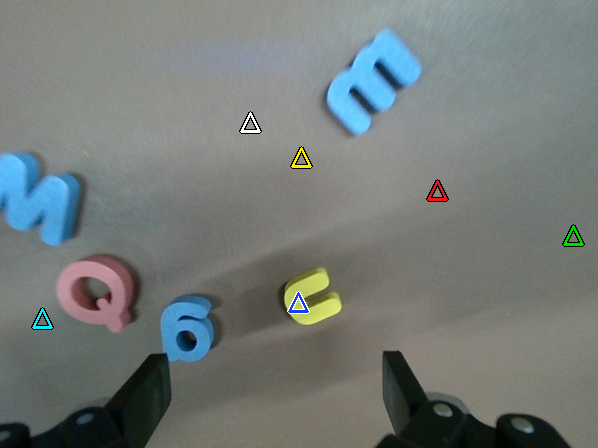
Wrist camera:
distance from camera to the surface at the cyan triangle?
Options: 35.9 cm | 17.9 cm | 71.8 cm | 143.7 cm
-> 17.9 cm
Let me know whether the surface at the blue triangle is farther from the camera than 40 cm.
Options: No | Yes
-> No
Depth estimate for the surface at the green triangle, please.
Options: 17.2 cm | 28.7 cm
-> 17.2 cm
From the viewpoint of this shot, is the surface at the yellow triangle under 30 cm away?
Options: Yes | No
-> Yes
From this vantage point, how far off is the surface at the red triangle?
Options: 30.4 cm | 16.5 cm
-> 16.5 cm
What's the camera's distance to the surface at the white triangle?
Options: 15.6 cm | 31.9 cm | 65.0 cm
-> 15.6 cm
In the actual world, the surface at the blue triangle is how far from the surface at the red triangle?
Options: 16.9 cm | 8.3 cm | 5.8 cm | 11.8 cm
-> 8.3 cm
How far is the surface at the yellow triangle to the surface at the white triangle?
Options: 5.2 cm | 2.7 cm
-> 2.7 cm
